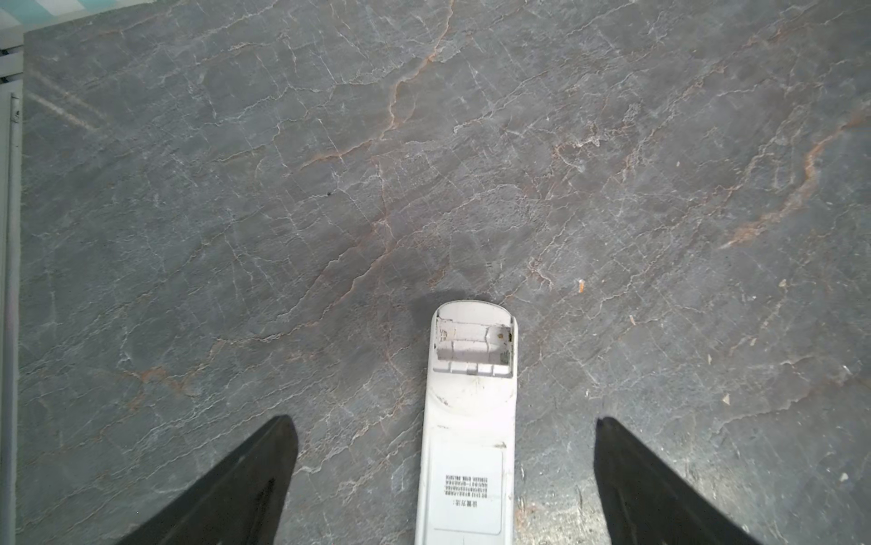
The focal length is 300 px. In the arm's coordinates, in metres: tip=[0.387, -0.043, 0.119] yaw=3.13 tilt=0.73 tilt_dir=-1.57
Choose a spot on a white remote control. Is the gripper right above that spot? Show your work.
White remote control: pixel (466, 425)
Spot straight below the gripper: (439, 396)
Offset right in the image ≈ 0.016 m
Offset up in the image ≈ -0.016 m
Image right, in the arm's axes = (cos(yaw), sin(yaw)) = (cos(3.13), sin(3.13)) = (-1.000, 0.012)
Image up, in the arm's axes = (-sin(yaw), cos(yaw)) = (-0.012, -1.000)
Move = offset right × image right + offset up × image up = 0.016 × (-1.000, 0.012) + (-0.016) × (-0.012, -1.000) = (-0.016, 0.016) m
Goal = tip + move = (0.387, -0.043) + (-0.016, 0.016) = (0.371, -0.027) m
Distance to move = √((-0.016)² + 0.016²) = 0.023 m
Lined up (within 0.02 m)? 0.023 ≥ 0.02, so no
